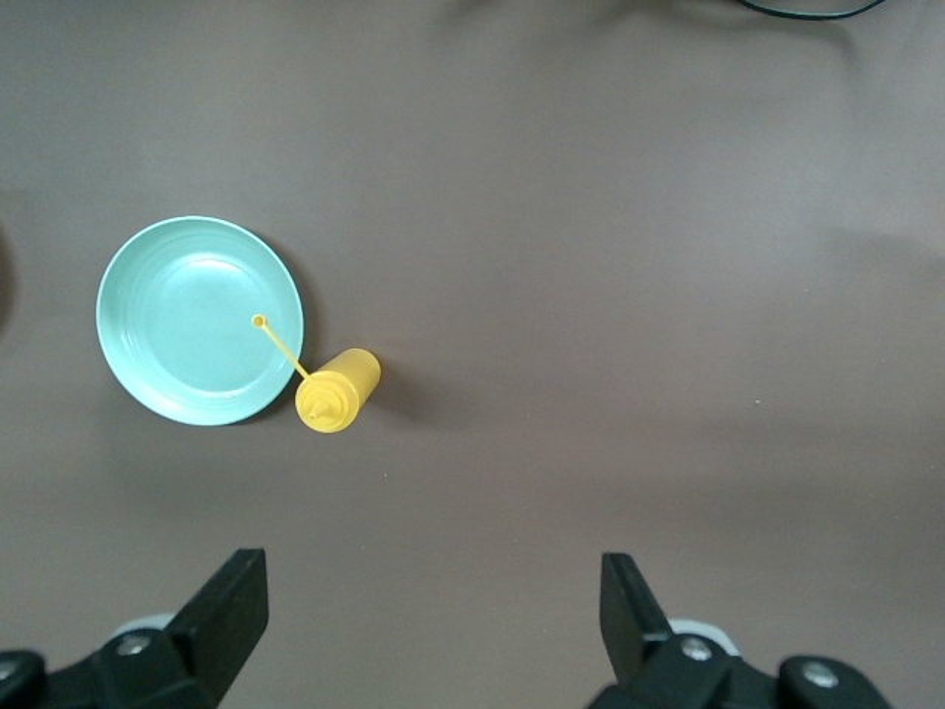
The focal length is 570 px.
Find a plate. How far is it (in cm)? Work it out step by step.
Location: (182, 291)
Opposite edges: (124, 245), (275, 396)
Span in pixels = sqrt((275 - 124)**2 + (396 - 245)**2) = 214 px
Actual span ~ 19.8 cm
Distance from the camera = focal length * actual span / span in pixels = 570 * 19.8 / 214 = 52.7 cm
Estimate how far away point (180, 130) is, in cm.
53.9
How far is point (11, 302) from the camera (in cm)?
56.4
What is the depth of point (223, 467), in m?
0.584
